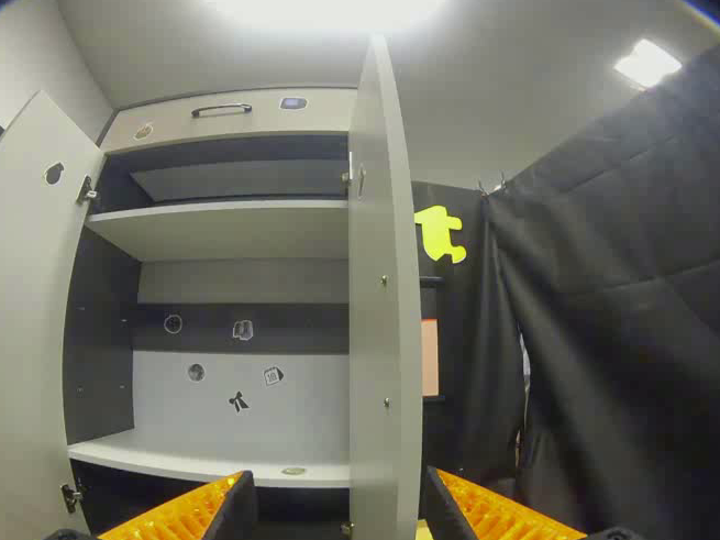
camera range to point (294, 333): 71.9 cm
camera range to point (294, 117): 58.0 cm
camera range to point (469, 329): 114.0 cm
camera range to point (65, 356): 40.1 cm
camera range to point (104, 106): 54.2 cm
camera range to point (288, 216): 56.5 cm
distance point (469, 329) to point (255, 456): 86.5 cm
distance from camera to point (255, 456): 48.6 cm
